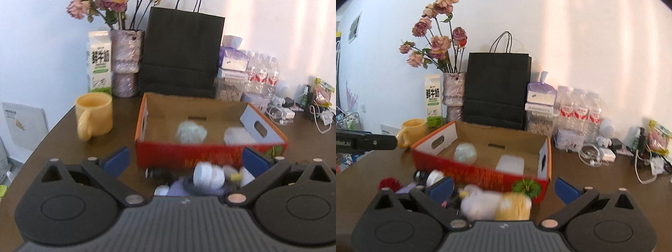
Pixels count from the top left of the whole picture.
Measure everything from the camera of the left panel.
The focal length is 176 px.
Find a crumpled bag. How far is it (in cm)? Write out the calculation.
Pixel: (191, 133)
Edge pixels: (177, 129), (205, 138)
Size in the image = sqrt((205 - 177)^2 + (138 - 129)^2) = 29 px
True size ≈ 6.5 cm
Distance from the camera = focal length * true size / size in the image = 176 * 6.5 / 29 = 39.4 cm
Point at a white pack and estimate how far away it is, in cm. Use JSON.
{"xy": [237, 136], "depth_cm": 40.9}
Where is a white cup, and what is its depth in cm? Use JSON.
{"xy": [209, 175], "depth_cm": 25.7}
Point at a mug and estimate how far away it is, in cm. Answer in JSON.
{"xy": [94, 116], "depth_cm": 35.8}
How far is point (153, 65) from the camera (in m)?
0.580
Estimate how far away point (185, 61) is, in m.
0.582
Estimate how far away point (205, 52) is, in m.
0.572
